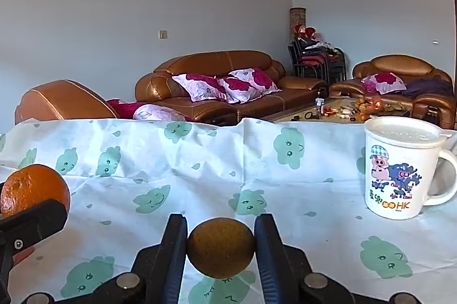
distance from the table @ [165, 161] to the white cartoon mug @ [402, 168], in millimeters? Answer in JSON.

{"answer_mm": 329}

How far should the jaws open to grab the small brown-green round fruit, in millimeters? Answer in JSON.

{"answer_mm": 26}

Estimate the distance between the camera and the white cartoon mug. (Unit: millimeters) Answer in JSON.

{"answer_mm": 266}

